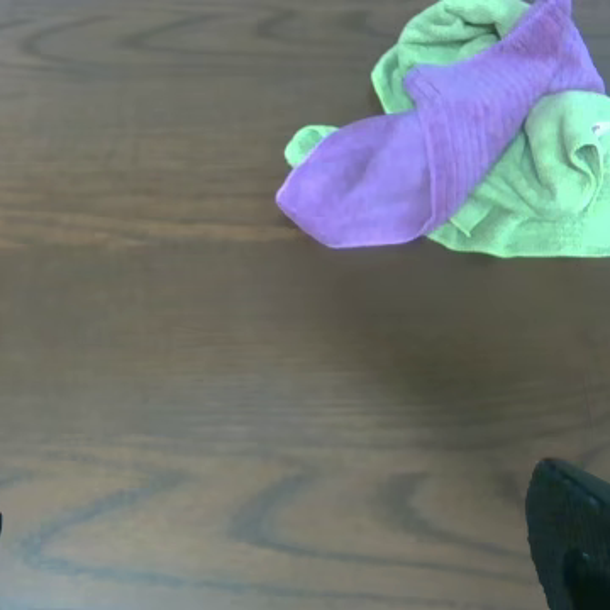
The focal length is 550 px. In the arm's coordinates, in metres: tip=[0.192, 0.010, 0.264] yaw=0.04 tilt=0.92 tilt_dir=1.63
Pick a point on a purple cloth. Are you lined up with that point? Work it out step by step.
Purple cloth: at (387, 177)
Where the gripper would land if lowered straight down: (267, 569)
Offset right in the picture ~ 0.092 m
Offset up in the picture ~ 0.263 m
Picture right, in the arm's axes = (cos(yaw), sin(yaw)) = (cos(0.04), sin(0.04)) = (0.999, 0.040)
Picture up, in the arm's axes = (-sin(yaw), cos(yaw)) = (-0.040, 0.999)
Move = offset right * picture right + offset up * picture up = 0.092 * (0.999, 0.040) + 0.263 * (-0.040, 0.999) = (0.081, 0.266) m
Goal = tip + move = (0.192, 0.010) + (0.081, 0.266) = (0.273, 0.276) m
Length of the move = sqrt(0.081**2 + 0.266**2) = 0.278 m
Lined up (within 0.02 m)? 0.278 >= 0.02, so no
